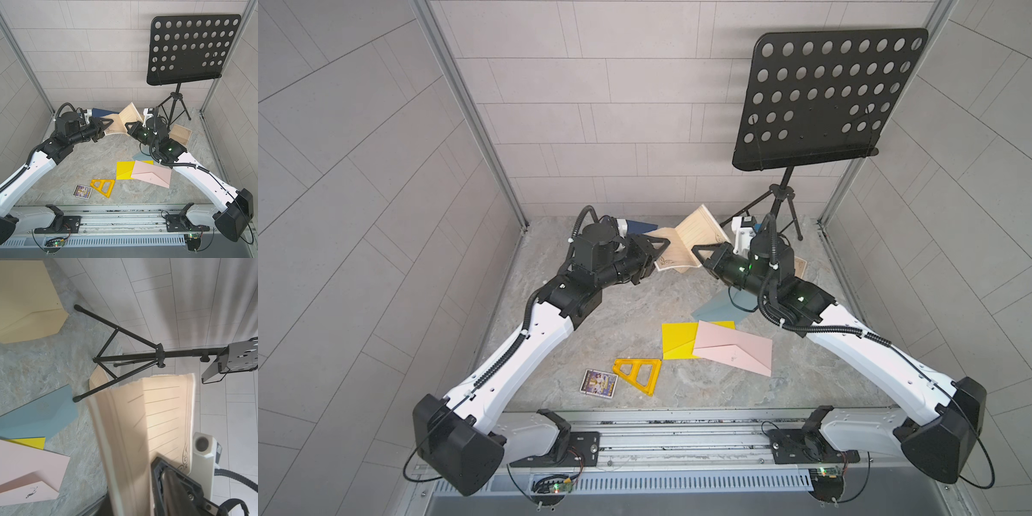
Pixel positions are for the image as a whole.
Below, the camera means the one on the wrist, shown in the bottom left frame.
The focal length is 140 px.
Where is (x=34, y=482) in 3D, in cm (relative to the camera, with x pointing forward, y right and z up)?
(37.6, -22.9, -22.0)

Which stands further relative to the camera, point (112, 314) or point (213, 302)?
point (112, 314)

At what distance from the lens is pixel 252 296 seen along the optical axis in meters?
0.430

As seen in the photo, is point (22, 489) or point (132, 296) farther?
point (132, 296)

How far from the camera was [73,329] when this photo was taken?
51.0 cm

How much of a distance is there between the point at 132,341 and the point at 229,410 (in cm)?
57.7

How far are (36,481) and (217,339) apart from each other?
82.6cm

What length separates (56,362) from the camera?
453 mm

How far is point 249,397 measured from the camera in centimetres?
59.5

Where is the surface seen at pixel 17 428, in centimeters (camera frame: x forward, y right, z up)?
(35.5, -24.7, -8.9)

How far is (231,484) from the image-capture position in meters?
0.546

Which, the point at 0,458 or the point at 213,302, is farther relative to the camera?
the point at 213,302

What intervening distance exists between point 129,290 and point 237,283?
13.29 inches

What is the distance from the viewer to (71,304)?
1.655 ft

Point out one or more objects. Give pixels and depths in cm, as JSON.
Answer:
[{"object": "cream envelope", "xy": [8, 301], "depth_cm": 34.8}]

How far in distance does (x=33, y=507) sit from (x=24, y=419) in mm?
210

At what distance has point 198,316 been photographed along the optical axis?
54.4 centimetres

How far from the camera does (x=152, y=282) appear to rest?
1.510 ft
